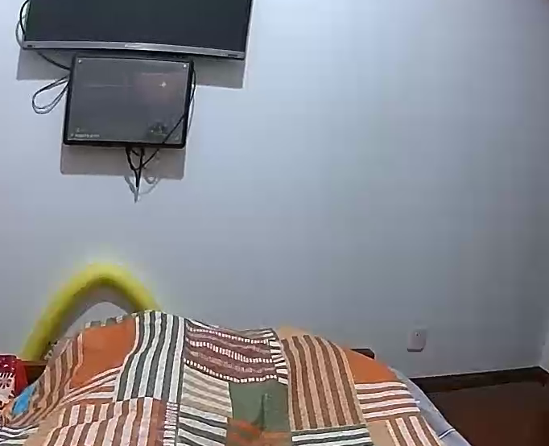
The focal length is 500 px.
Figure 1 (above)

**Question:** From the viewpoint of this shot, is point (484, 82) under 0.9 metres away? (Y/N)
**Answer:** N

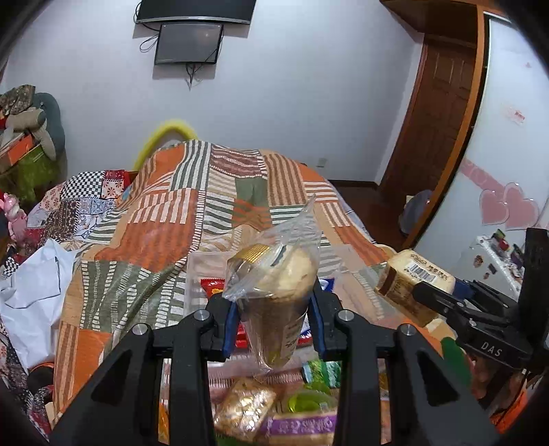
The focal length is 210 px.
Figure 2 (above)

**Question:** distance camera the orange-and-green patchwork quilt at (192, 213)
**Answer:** around 0.46 metres

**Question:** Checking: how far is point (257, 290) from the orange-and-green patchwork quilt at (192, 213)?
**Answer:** around 0.42 metres

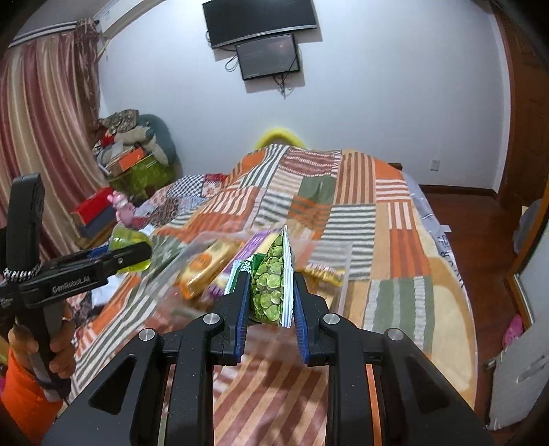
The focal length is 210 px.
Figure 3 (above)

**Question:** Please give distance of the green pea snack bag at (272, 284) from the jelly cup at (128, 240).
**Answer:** around 0.16 metres

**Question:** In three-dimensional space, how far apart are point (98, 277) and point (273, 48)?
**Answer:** around 1.45 metres

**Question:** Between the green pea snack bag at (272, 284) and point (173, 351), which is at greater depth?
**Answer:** the green pea snack bag at (272, 284)

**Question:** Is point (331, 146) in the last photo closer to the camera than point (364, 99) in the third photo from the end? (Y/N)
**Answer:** Y

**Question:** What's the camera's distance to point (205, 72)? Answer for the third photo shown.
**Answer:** around 1.19 metres

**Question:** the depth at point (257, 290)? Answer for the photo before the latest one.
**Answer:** around 0.09 metres

